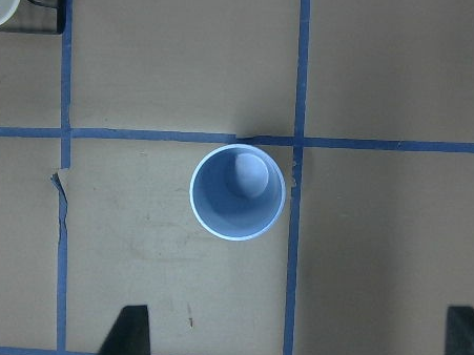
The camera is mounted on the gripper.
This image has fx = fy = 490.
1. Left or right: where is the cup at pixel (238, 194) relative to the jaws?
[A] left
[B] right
A
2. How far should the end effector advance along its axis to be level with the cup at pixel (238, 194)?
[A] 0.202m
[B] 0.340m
B
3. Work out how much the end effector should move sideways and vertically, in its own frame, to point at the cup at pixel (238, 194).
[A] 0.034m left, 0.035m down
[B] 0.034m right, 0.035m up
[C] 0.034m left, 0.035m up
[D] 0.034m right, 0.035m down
A
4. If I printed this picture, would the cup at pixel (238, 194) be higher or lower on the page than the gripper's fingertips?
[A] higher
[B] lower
A
